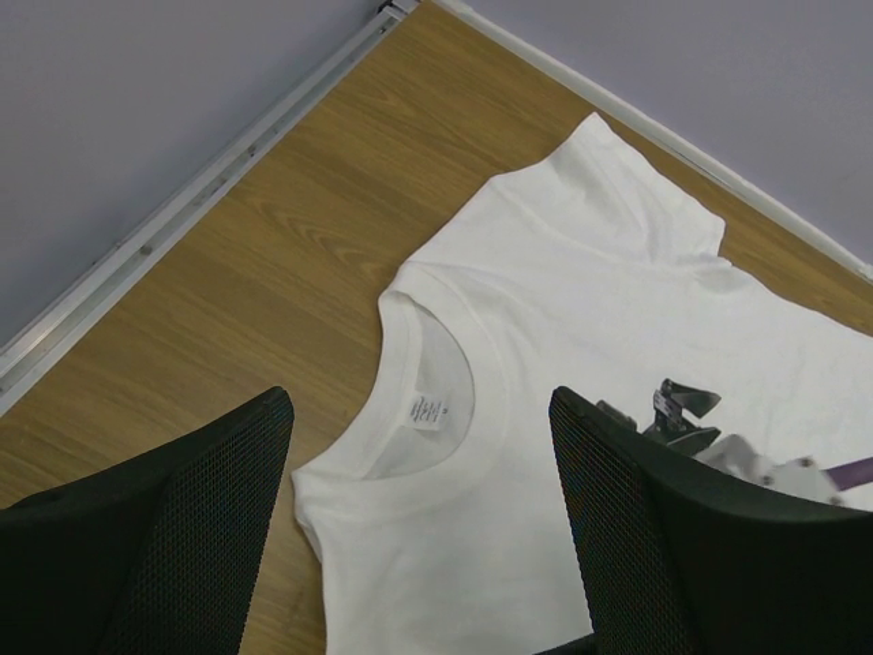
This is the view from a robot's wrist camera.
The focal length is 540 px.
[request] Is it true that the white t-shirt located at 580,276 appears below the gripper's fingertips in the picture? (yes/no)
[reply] no
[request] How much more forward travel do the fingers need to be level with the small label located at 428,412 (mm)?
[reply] 114 mm
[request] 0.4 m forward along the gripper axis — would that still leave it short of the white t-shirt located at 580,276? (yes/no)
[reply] no
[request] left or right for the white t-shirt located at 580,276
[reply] right
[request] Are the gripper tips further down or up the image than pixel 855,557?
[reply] up
